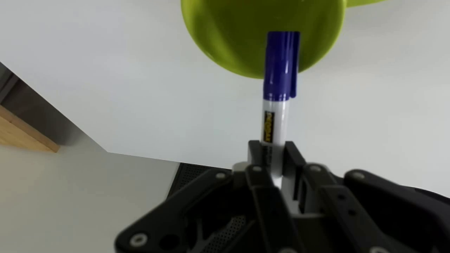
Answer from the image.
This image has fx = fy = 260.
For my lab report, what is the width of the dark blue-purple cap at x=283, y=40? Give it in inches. The real-world width of the dark blue-purple cap at x=283, y=40 is close to 0.7 inches.
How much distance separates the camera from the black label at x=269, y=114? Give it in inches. The black label at x=269, y=114 appears at a camera distance of 5.9 inches.
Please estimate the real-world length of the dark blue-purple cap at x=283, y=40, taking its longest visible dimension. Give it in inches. At its longest, the dark blue-purple cap at x=283, y=40 measures roughly 1.5 inches.
